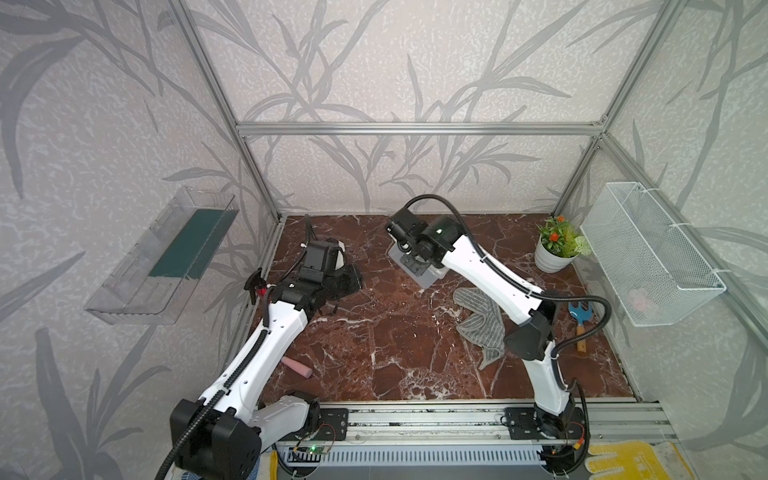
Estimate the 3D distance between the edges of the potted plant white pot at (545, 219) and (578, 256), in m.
0.16
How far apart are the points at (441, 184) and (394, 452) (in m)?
0.88
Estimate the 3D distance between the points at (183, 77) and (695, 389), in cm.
146.7
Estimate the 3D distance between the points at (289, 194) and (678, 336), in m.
1.30
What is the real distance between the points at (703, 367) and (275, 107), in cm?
131.6
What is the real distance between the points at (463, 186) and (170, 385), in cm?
108.8
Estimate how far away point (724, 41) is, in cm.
62.5
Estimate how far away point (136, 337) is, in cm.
63.2
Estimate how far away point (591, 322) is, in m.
0.93
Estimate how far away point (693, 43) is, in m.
0.69
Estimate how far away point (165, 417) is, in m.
0.71
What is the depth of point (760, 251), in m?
0.56
